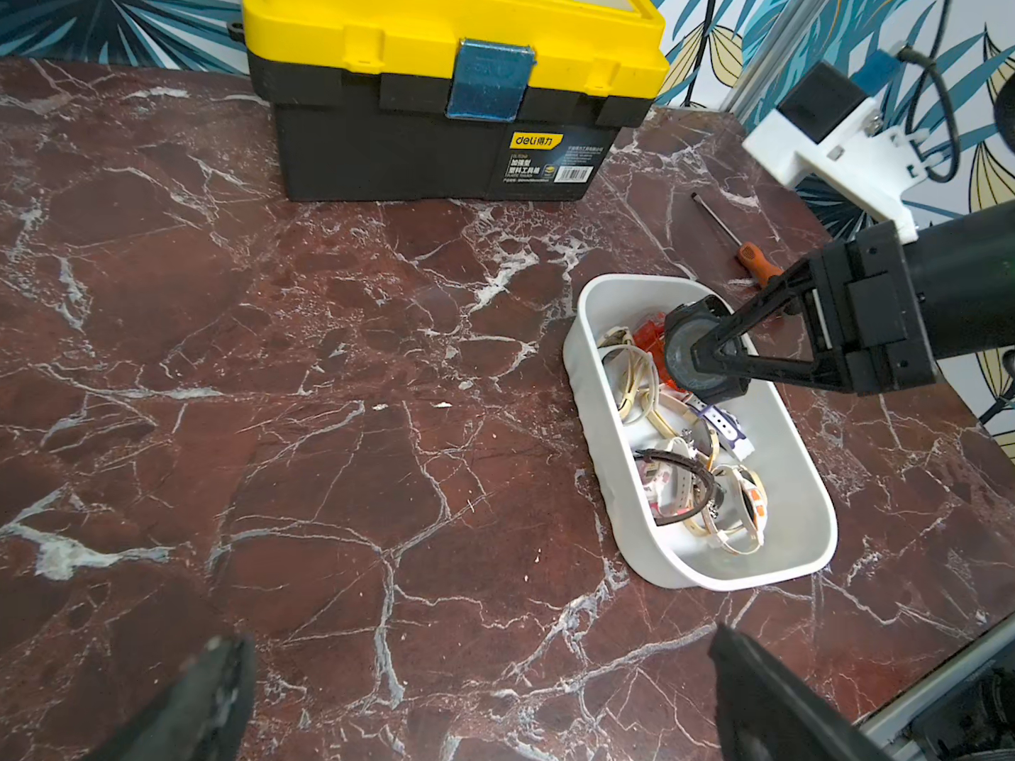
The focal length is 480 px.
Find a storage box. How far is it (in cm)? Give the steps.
Pixel: (442, 76)
Endpoints: (252, 80), (662, 80)
Apparent size = 662 − 252 = 410 px
True size ≈ 34.6 cm
Distance from the camera = focal length × true size / apparent size = 480 × 34.6 / 410 = 40.5 cm
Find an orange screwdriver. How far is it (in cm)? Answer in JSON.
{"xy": [760, 259], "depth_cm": 57.0}
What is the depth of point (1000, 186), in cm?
55.6
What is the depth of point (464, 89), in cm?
38.3
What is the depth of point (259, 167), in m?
0.455
